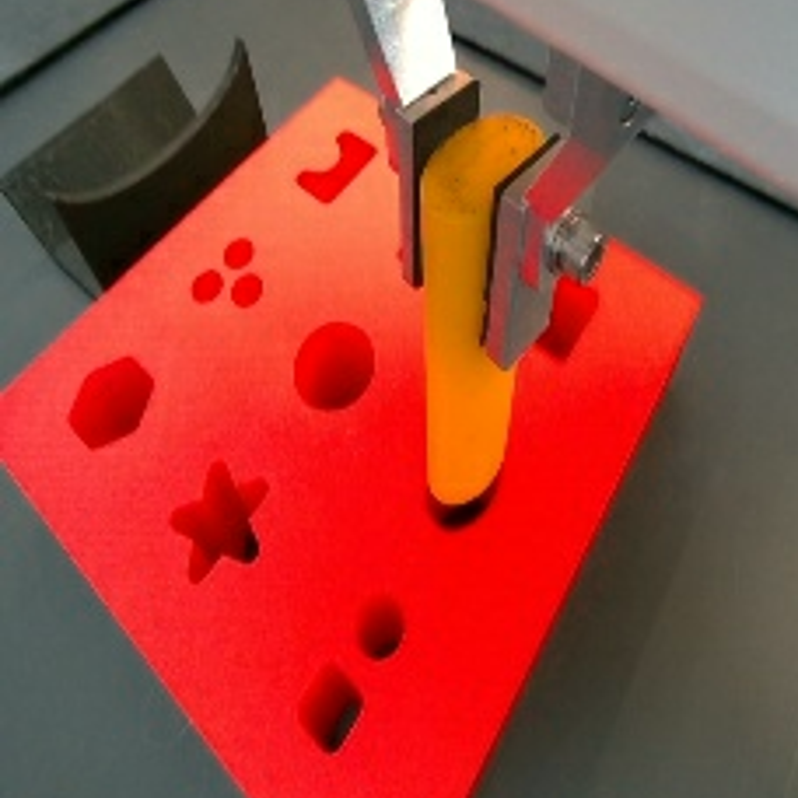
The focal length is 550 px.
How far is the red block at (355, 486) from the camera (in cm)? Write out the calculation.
Physical span ≈ 23.0 cm
Opposite edges: (79, 323), (559, 606)
Apparent span = √((559 - 79)² + (606 - 323)²) = 557 px
Distance = focal length × physical span / apparent span = 550 × 23.0 / 557 = 22.7 cm
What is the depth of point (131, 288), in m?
0.26
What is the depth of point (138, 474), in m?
0.22
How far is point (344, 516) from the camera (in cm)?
20.8
